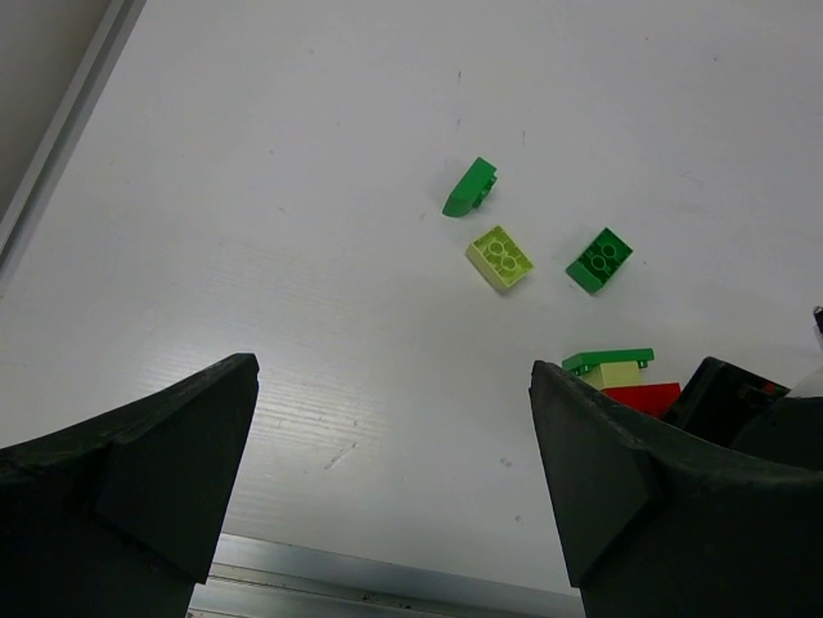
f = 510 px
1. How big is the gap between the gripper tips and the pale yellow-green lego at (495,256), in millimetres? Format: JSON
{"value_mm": 278}
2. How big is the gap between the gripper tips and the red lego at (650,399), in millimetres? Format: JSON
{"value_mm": 301}
